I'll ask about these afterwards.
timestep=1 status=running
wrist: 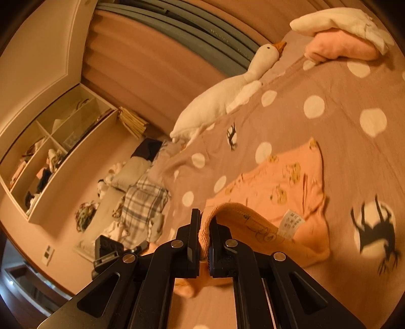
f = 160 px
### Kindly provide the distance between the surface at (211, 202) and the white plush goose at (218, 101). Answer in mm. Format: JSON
{"answer_mm": 466}

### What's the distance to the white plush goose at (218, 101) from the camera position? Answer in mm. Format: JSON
{"answer_mm": 678}

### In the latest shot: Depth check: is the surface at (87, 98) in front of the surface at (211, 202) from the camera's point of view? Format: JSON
{"answer": false}

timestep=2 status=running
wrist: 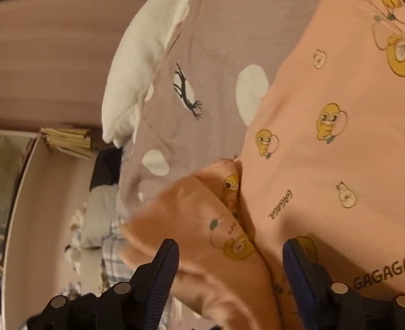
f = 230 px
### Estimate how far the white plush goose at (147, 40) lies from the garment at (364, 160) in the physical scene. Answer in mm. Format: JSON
{"answer_mm": 541}

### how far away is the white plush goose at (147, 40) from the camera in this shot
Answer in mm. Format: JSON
{"answer_mm": 488}

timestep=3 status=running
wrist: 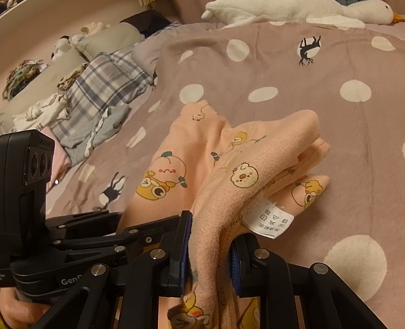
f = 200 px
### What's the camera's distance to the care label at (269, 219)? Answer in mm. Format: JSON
{"answer_mm": 108}

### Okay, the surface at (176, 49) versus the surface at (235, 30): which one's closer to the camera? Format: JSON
{"answer": "surface at (235, 30)"}

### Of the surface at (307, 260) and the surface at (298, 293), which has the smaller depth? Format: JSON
{"answer": "surface at (298, 293)"}

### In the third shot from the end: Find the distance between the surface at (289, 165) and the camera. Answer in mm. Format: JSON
{"answer_mm": 300}

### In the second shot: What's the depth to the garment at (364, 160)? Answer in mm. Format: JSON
{"answer_mm": 82}

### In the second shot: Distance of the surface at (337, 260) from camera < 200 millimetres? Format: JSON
{"answer": true}

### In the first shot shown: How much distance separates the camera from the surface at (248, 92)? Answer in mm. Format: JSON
{"answer_mm": 590}

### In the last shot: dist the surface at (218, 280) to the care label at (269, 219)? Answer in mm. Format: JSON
{"answer_mm": 46}

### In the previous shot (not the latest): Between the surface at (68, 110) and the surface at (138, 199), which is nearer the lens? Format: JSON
{"answer": "surface at (138, 199)"}

